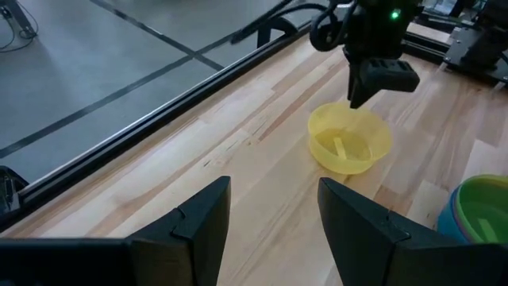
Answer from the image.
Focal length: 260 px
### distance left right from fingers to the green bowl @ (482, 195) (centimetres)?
right: 25.0

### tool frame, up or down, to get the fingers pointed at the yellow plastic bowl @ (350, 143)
down

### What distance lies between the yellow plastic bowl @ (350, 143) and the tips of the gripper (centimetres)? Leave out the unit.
32.9

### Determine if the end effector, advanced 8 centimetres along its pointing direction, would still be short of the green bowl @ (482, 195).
Yes

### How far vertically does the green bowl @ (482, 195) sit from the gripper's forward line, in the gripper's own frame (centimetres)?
down: 9.9

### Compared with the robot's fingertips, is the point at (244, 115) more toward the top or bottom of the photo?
Top

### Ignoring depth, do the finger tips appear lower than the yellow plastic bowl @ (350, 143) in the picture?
Yes

